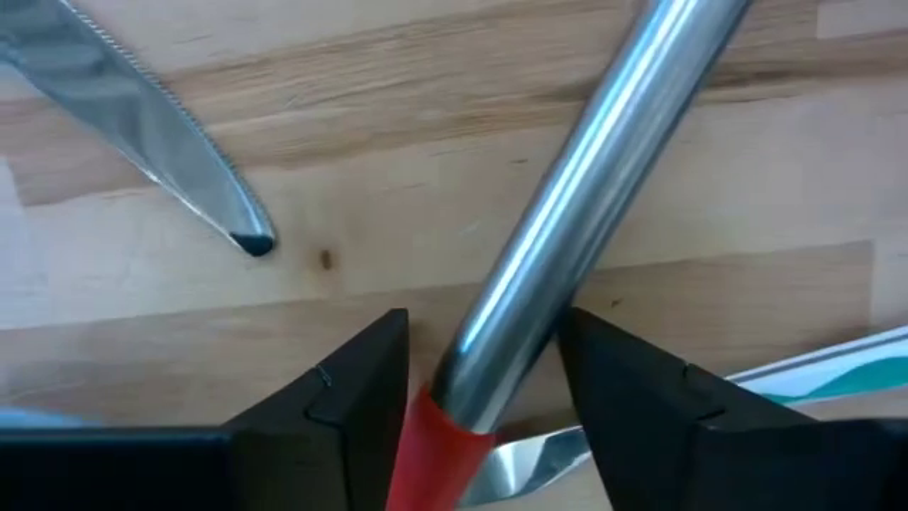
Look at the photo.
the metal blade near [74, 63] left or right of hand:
left
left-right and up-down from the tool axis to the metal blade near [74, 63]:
left: 95 mm, up: 59 mm
